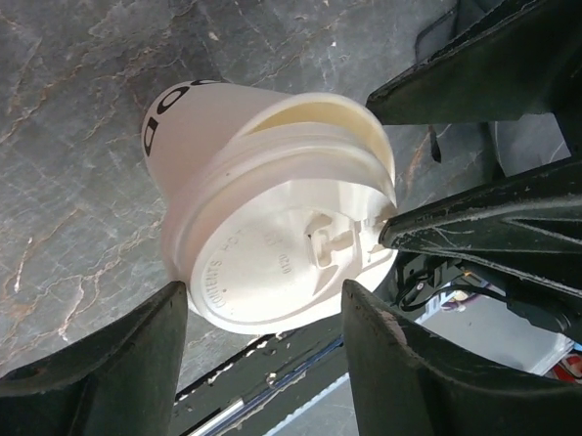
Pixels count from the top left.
Q: To grasp the white sip lid, what opening width is needed? Tell me briefly.
A: It's about 8.0 cm across.
Q: How far into the scene is the white sip lid, counting from the camera? Tell me briefly.
A: Maybe 13.2 cm.
